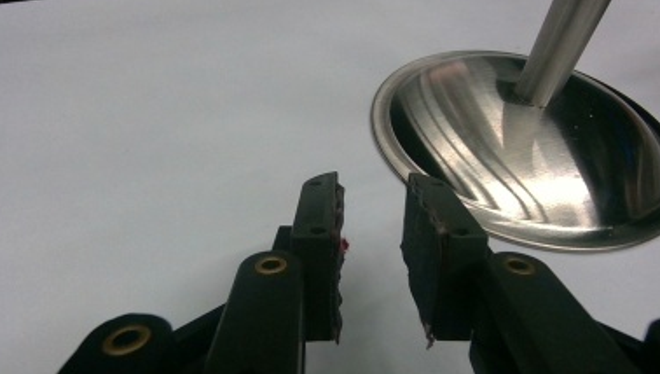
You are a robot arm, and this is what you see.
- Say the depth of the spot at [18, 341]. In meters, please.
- 0.12 m
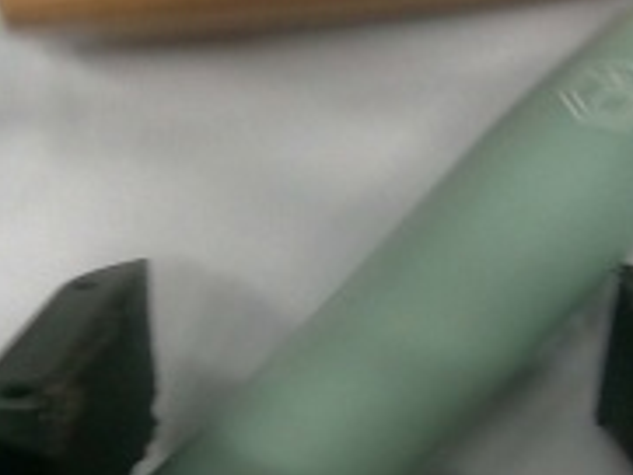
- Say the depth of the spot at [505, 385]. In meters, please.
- 0.11 m
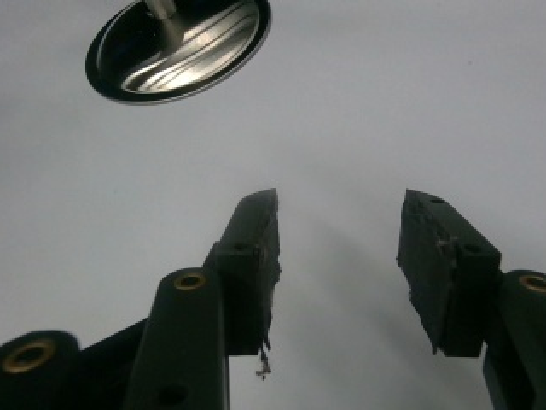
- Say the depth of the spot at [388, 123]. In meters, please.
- 0.20 m
